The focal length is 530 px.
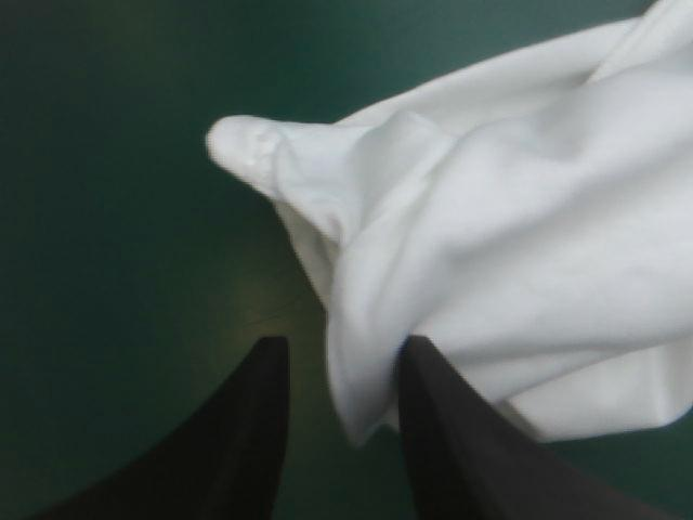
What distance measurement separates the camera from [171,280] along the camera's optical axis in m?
0.212

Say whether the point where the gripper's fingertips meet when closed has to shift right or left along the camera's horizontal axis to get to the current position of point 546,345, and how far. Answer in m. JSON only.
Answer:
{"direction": "right", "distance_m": 0.045}

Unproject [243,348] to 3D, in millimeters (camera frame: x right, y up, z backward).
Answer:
(-39, -45, -209)

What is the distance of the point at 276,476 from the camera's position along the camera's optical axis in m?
0.105

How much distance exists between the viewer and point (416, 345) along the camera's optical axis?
0.360ft

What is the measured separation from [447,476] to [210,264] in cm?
14.9

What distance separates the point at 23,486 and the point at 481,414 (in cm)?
24.1

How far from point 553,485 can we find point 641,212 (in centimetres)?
7.7

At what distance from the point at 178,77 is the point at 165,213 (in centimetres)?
5.2

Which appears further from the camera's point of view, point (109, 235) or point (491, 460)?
point (109, 235)

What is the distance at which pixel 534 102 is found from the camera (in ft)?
0.545

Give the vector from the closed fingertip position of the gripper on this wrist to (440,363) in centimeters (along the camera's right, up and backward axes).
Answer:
(1.7, 0.7, 1.9)

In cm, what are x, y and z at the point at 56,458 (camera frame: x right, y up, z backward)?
(-12.3, -9.8, -23.4)

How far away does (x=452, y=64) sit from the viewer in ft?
0.593

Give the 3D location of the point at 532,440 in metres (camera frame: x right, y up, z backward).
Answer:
(0.027, -0.030, -0.078)

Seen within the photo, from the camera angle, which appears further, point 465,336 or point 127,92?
point 127,92

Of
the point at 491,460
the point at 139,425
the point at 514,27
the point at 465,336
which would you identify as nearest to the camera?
the point at 491,460

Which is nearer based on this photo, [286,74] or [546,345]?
[546,345]

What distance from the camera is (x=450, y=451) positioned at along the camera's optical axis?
0.074 metres

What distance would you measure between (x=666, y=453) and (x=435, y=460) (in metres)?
0.130

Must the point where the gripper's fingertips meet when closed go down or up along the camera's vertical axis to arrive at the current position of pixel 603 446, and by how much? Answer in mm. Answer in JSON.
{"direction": "down", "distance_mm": 37}

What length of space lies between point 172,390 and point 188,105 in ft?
0.372

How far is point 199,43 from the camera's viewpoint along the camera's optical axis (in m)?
0.197

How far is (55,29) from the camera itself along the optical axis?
207 mm

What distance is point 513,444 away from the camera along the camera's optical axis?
7.6cm

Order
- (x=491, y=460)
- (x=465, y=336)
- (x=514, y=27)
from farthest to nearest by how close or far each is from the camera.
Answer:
(x=514, y=27) → (x=465, y=336) → (x=491, y=460)

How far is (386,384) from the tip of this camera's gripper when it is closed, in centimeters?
0.9
